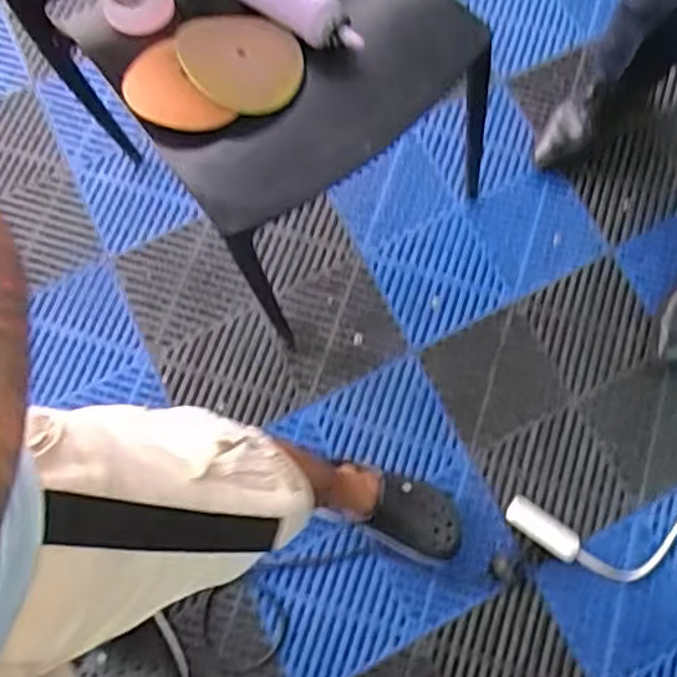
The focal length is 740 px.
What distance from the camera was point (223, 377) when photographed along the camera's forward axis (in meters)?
1.321

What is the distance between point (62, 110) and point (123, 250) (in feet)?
1.083

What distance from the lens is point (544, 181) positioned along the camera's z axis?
1347mm

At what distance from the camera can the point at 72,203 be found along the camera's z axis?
1439 mm

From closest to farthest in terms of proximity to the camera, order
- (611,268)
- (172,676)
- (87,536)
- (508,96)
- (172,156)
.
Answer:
1. (87,536)
2. (172,156)
3. (172,676)
4. (611,268)
5. (508,96)

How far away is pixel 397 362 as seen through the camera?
1277 millimetres

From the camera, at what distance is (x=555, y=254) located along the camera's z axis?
4.281 ft

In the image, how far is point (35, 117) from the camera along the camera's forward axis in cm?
152.7

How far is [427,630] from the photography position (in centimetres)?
116.4

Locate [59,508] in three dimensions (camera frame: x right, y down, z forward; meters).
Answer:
(-0.170, 0.103, 0.489)

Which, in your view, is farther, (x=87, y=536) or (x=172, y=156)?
(x=172, y=156)

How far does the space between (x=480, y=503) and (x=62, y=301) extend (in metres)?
0.802

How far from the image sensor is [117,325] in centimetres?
135.5

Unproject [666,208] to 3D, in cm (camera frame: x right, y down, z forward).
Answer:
(60.3, -23.9, 128.2)

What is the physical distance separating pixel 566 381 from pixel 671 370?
18.1cm

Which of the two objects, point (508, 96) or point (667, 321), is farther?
point (508, 96)

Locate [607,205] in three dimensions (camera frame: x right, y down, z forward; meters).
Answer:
(0.496, -0.244, 1.295)

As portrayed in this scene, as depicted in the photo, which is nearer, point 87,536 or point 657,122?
point 87,536

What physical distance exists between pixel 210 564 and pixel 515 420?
28.17 inches

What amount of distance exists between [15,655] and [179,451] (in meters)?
0.182

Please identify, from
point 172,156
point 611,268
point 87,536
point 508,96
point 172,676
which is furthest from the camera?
point 508,96

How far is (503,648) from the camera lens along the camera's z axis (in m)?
1.145

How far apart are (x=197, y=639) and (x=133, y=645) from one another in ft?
0.301
